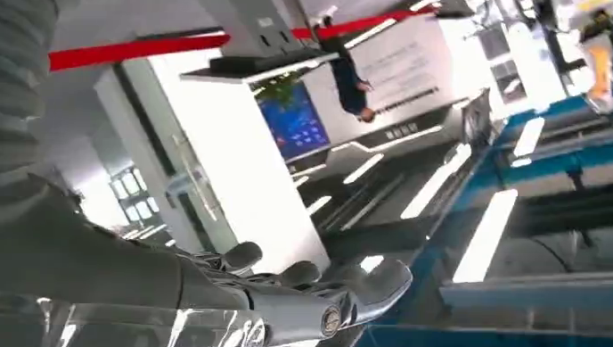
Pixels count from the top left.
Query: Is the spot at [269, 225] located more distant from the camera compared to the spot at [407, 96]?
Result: no
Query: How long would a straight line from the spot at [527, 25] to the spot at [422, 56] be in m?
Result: about 5.69 m
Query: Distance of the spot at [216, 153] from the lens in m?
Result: about 3.42 m
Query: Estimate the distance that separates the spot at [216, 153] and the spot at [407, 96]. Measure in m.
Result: about 5.10 m
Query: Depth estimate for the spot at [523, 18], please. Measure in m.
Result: about 1.71 m
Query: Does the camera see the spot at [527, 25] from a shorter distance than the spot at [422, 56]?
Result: yes
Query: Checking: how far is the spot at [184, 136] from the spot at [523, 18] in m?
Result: about 2.57 m
